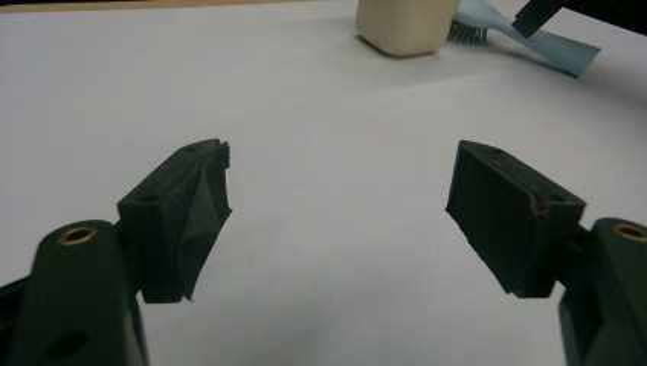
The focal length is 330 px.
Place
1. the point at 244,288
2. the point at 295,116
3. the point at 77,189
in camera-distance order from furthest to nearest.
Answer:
the point at 295,116, the point at 77,189, the point at 244,288

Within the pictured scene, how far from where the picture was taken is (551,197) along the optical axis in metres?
0.074

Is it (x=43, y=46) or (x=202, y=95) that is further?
(x=43, y=46)

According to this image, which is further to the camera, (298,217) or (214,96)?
(214,96)

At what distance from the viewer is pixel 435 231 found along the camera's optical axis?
0.172m

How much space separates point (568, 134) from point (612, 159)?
0.034 meters

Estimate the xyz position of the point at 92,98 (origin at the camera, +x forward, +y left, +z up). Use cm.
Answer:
(22.4, 15.7, 5.8)

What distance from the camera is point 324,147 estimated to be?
8.43 inches

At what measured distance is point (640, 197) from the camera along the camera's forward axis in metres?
0.213

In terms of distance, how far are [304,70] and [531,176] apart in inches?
9.44

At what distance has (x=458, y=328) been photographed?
13.5 centimetres

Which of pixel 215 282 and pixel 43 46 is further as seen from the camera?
pixel 43 46

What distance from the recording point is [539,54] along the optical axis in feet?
1.177

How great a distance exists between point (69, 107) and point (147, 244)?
19.8 centimetres

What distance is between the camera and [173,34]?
32.0 centimetres

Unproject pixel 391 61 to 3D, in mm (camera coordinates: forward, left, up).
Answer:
(327, -69, 120)

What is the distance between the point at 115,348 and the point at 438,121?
249mm

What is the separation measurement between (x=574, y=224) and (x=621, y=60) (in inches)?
19.13

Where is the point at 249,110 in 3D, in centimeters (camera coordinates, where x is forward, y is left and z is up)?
(23.5, 5.2, 5.1)

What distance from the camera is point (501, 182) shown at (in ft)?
0.275

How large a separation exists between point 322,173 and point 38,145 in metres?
0.161

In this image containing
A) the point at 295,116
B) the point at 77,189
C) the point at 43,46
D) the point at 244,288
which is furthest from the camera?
the point at 43,46

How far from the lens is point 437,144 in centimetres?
23.1
